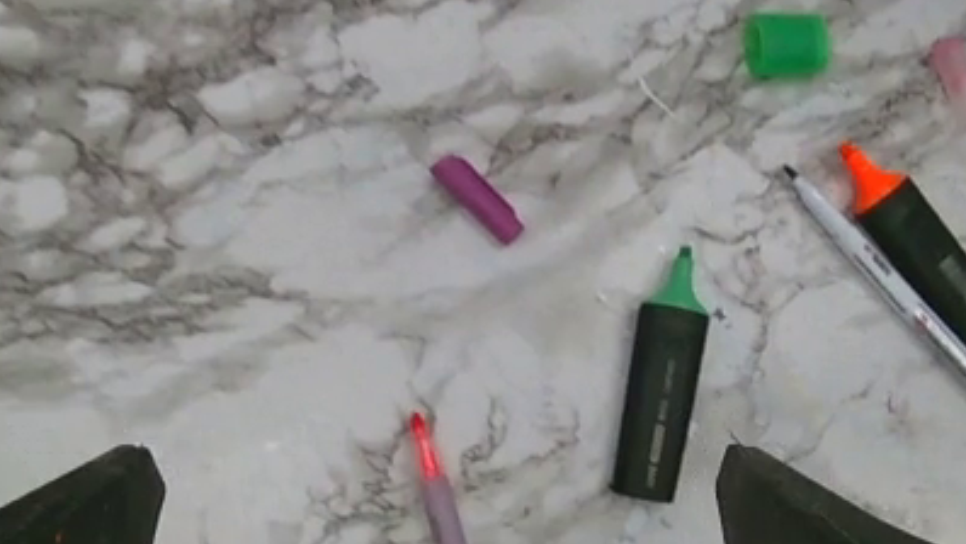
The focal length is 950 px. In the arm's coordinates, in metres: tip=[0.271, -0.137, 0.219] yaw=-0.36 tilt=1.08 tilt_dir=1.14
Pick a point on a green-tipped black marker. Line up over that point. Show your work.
Green-tipped black marker: at (661, 389)
Going straight down, the gripper lands at: (392, 509)
Error right in the picture: about 0.099 m
Error up in the picture: about 0.044 m
Picture right, in the arm's axes = (cos(yaw), sin(yaw)) = (cos(-0.36), sin(-0.36)) = (0.936, -0.352)
Picture up, in the arm's axes = (-sin(yaw), cos(yaw)) = (0.352, 0.936)
Move = error right * picture right + error up * picture up = 0.099 * (0.936, -0.352) + 0.044 * (0.352, 0.936) = (0.108, 0.006) m
Goal = tip + move = (0.271, -0.137) + (0.108, 0.006) = (0.379, -0.131) m
Distance to move = sqrt(0.108^2 + 0.006^2) = 0.108 m
Lined up already (within 0.02 m)? 0.108 >= 0.02, so no
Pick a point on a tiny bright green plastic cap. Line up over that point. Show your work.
Tiny bright green plastic cap: at (787, 44)
Going straight down, the gripper lands at: (392, 509)
Error right in the picture: about 0.158 m
Error up in the picture: about 0.187 m
Picture right, in the arm's axes = (cos(yaw), sin(yaw)) = (cos(-0.36), sin(-0.36)) = (0.936, -0.352)
Picture up, in the arm's axes = (-sin(yaw), cos(yaw)) = (0.352, 0.936)
Move = error right * picture right + error up * picture up = 0.158 * (0.936, -0.352) + 0.187 * (0.352, 0.936) = (0.214, 0.119) m
Goal = tip + move = (0.271, -0.137) + (0.214, 0.119) = (0.485, -0.018) m
Distance to move = sqrt(0.214^2 + 0.119^2) = 0.245 m
Lined up already (within 0.02 m)? 0.245 >= 0.02, so no
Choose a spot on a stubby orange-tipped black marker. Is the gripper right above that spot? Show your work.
Stubby orange-tipped black marker: at (930, 248)
Going straight down, the gripper lands at: (392, 509)
Error right in the picture: about 0.213 m
Error up in the picture: about 0.102 m
Picture right, in the arm's axes = (cos(yaw), sin(yaw)) = (cos(-0.36), sin(-0.36)) = (0.936, -0.352)
Picture up, in the arm's axes = (-sin(yaw), cos(yaw)) = (0.352, 0.936)
Move = error right * picture right + error up * picture up = 0.213 * (0.936, -0.352) + 0.102 * (0.352, 0.936) = (0.235, 0.020) m
Goal = tip + move = (0.271, -0.137) + (0.235, 0.020) = (0.506, -0.117) m
Distance to move = sqrt(0.235^2 + 0.020^2) = 0.236 m
Lined up (within 0.02 m)? 0.236 >= 0.02, so no
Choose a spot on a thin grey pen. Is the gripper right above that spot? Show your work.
Thin grey pen: at (899, 295)
Going straight down, the gripper lands at: (392, 509)
Error right in the picture: about 0.202 m
Error up in the picture: about 0.083 m
Picture right, in the arm's axes = (cos(yaw), sin(yaw)) = (cos(-0.36), sin(-0.36)) = (0.936, -0.352)
Picture up, in the arm's axes = (-sin(yaw), cos(yaw)) = (0.352, 0.936)
Move = error right * picture right + error up * picture up = 0.202 * (0.936, -0.352) + 0.083 * (0.352, 0.936) = (0.218, 0.007) m
Goal = tip + move = (0.271, -0.137) + (0.218, 0.007) = (0.489, -0.130) m
Distance to move = sqrt(0.218^2 + 0.007^2) = 0.218 m
Lined up (within 0.02 m)? 0.218 >= 0.02, so no
